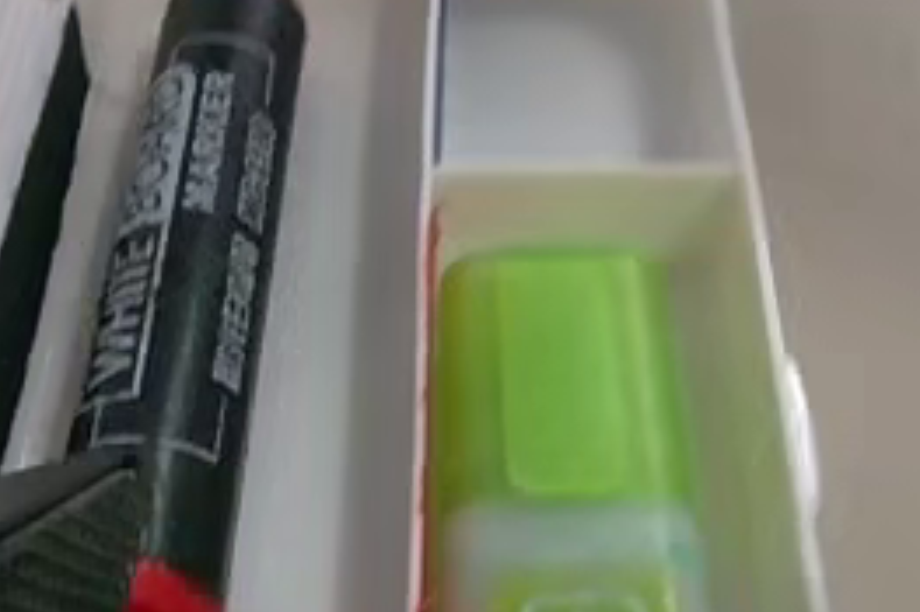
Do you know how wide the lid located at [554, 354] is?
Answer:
1.0 inches
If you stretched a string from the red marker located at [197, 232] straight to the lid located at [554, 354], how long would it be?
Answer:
1.7 inches
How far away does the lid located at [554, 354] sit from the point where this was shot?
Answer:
6.2 inches
